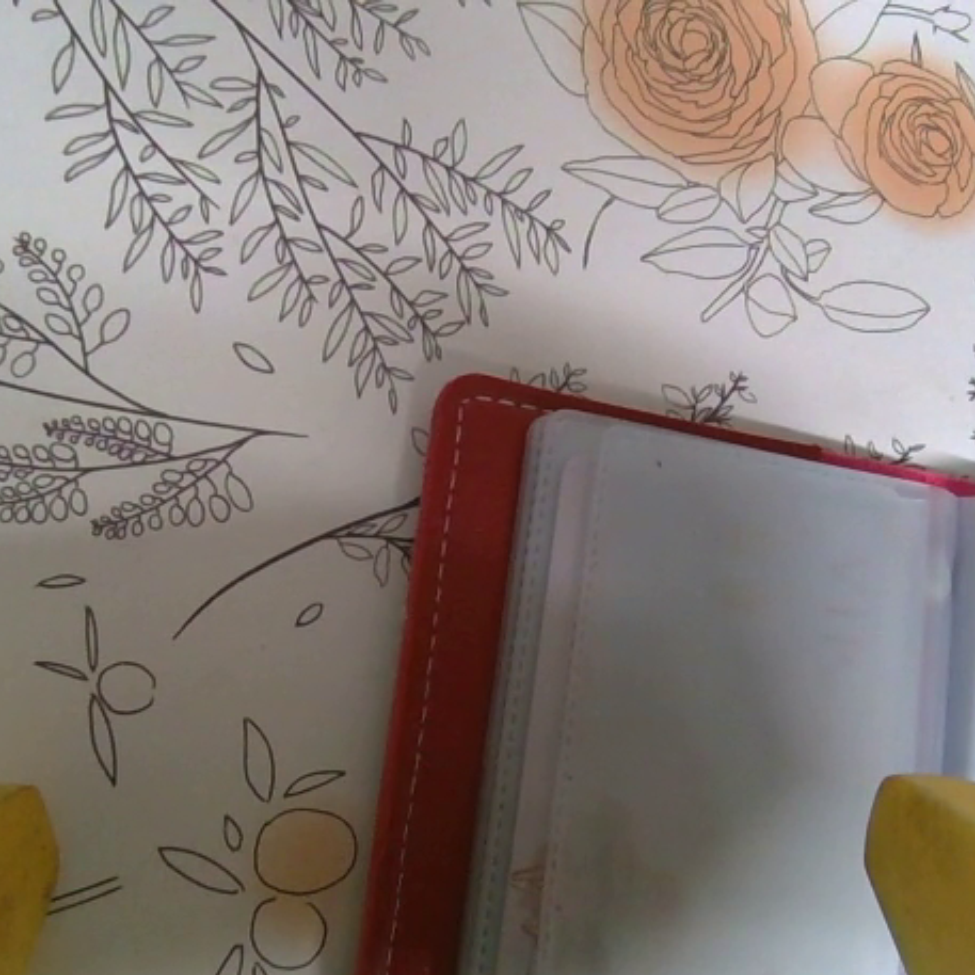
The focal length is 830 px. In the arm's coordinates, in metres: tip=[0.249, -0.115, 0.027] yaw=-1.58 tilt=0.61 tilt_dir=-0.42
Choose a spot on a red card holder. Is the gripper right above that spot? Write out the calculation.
Red card holder: pixel (485, 414)
Spot straight below the gripper: (434, 792)
Error right in the image ≈ 0.007 m
Error up in the image ≈ 0.048 m
Image right, in the arm's axes = (cos(yaw), sin(yaw)) = (cos(-1.58), sin(-1.58)) = (-0.009, -1.000)
Image up, in the arm's axes = (-sin(yaw), cos(yaw)) = (1.000, -0.009)
Move = error right × image right + error up × image up = 0.007 × (-0.009, -1.000) + 0.048 × (1.000, -0.009) = (0.048, -0.007) m
Target = tip + move = (0.249, -0.115) + (0.048, -0.007) = (0.297, -0.122) m
Distance to move = √(0.048² + (-0.007)²) = 0.049 m
Lined up (within 0.02 m)? 0.049 ≥ 0.02, so no
